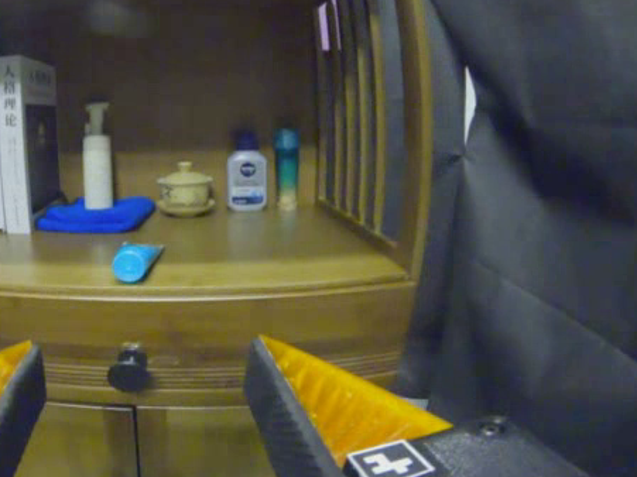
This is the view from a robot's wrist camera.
What is the distance between the camera and the white pump bottle at (x=96, y=158)? Tell me briefly. -> It's 23.6 inches away.
What's the as-the-crow-flies distance from the countertop at (x=250, y=258) to the shelf stand books at (x=7, y=141)? Tell me briefly. -> My estimate is 14.0 inches.
Nearer to camera: the blue tube at (x=136, y=261), or the countertop at (x=250, y=258)? Tell me briefly. -> Looks like the blue tube.
Distance of the shelf stand books at (x=7, y=141) from camera < 8.2 inches? (yes/no) -> no
What's the range from the camera to the wooden cabinet at (x=144, y=318)? Tell me briefly. -> Depth: 14.9 inches.
Is the small lidded pot at (x=184, y=189) further back in the scene than the dark round knob at (x=129, y=370)? (yes/no) -> yes
